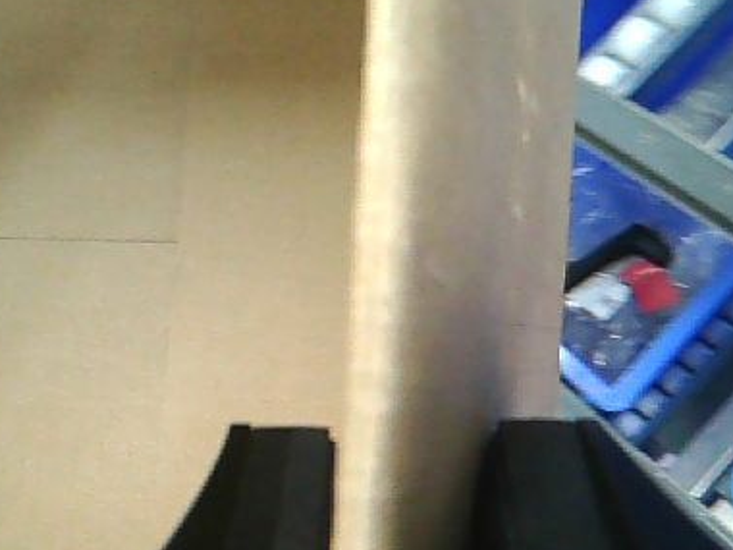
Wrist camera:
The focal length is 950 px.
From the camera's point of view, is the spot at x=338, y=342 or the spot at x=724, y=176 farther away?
spot at x=724, y=176
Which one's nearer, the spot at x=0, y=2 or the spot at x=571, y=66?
spot at x=571, y=66
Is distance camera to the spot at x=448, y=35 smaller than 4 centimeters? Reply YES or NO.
NO
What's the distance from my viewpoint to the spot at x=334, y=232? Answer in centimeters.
33.3
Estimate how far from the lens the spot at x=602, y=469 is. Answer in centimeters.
10.0
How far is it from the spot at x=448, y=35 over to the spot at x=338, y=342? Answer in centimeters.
25.0
